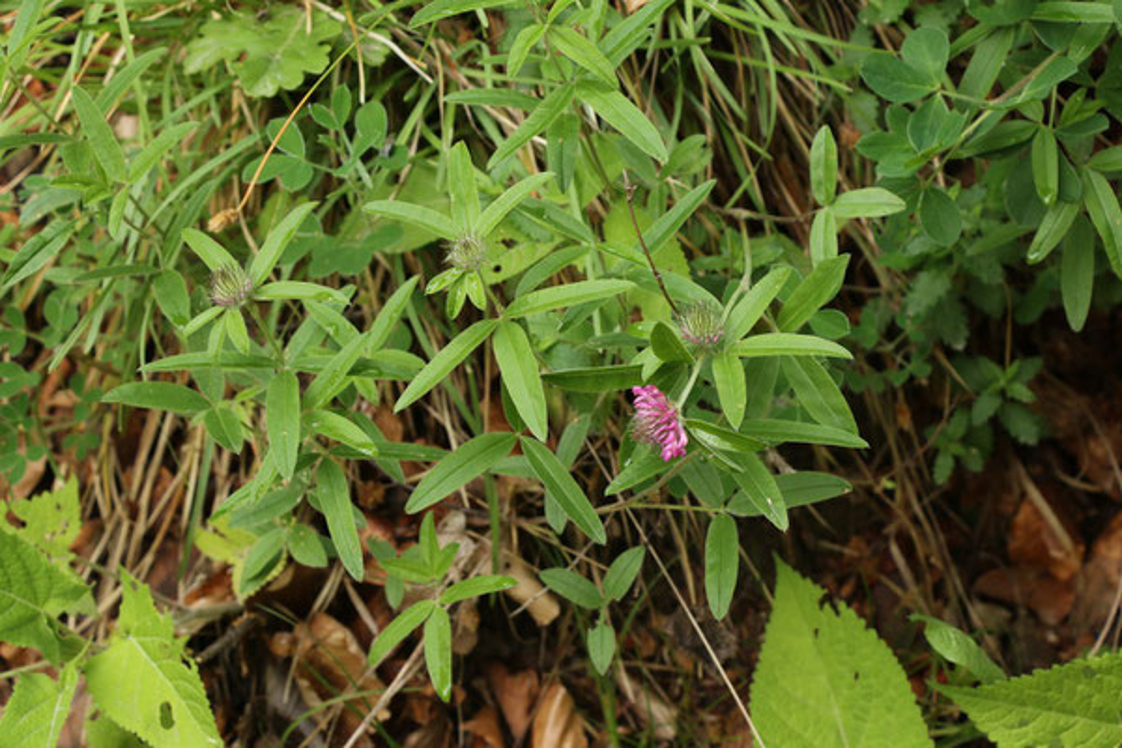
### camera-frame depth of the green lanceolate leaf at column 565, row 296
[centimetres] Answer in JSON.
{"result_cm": 50.6}

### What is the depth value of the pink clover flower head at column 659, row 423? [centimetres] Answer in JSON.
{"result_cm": 49.4}

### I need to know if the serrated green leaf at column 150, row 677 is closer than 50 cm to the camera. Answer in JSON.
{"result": false}

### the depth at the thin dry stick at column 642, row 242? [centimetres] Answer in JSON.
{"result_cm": 52.7}

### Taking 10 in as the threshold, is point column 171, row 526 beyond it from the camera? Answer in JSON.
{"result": true}

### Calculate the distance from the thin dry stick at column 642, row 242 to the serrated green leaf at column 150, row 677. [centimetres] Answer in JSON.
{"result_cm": 26.7}

